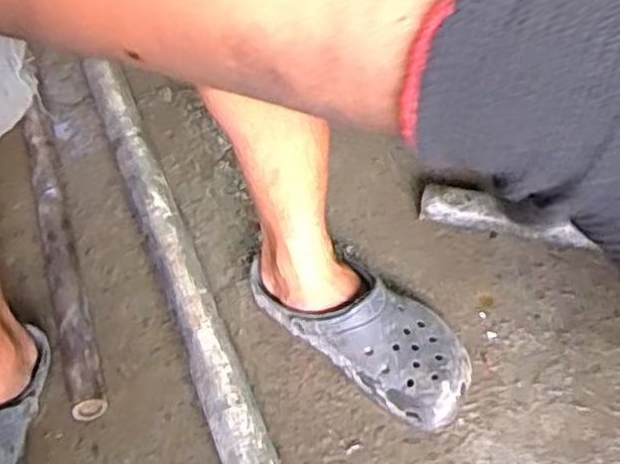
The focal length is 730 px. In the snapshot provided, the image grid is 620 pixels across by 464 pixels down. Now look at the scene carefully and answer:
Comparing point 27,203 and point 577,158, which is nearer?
point 577,158

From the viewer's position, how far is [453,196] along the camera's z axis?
0.844m

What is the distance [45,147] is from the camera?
0.968m

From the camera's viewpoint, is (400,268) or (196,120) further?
(196,120)

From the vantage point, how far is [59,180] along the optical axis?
939 mm

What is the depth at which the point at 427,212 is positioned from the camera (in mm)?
849

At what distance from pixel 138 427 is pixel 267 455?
0.151m

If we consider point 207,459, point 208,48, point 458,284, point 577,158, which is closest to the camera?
point 577,158

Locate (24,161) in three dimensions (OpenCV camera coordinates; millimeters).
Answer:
(-383, -94, 976)

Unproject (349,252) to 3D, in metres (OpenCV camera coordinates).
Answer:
(0.047, 0.024, 0.851)

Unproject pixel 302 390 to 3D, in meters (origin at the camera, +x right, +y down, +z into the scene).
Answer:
(-0.008, 0.160, 0.734)

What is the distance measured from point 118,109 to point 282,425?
0.495m

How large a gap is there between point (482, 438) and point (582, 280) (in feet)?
0.762

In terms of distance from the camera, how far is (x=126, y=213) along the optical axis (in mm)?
932

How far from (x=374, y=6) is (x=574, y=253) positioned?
760 mm

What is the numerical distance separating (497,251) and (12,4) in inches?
28.78

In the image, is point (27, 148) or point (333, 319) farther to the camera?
point (27, 148)

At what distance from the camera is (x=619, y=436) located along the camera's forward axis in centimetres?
68.6

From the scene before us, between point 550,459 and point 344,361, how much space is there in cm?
21.1

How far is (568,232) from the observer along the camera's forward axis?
81.5 centimetres

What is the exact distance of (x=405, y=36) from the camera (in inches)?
5.05

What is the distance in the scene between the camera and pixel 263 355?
76.9 cm

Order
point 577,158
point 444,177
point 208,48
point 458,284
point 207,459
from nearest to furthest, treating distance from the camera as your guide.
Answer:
point 577,158
point 208,48
point 207,459
point 458,284
point 444,177
